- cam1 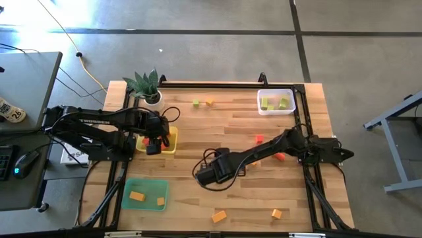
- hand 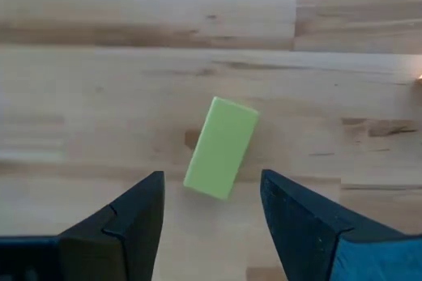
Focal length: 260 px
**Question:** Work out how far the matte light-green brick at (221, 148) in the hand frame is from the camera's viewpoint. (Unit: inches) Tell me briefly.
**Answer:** 6.5 inches from the camera.

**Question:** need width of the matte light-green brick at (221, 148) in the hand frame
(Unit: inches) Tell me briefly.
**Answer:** About 1.2 inches, judging by the image.

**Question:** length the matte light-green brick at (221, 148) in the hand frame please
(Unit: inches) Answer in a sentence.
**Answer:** It's about 2.4 inches long.

